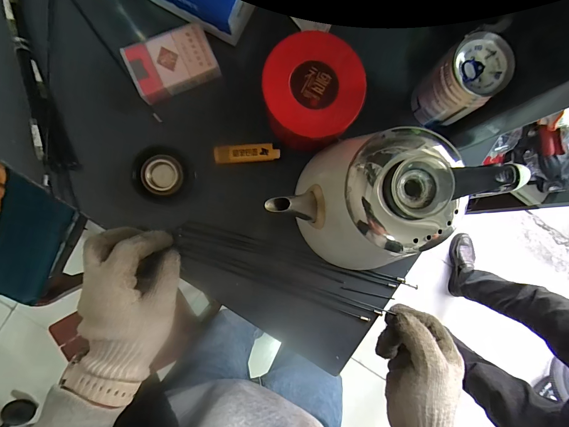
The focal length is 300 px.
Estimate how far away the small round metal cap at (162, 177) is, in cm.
32.8
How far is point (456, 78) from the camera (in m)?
0.281
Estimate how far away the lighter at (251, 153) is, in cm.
34.4
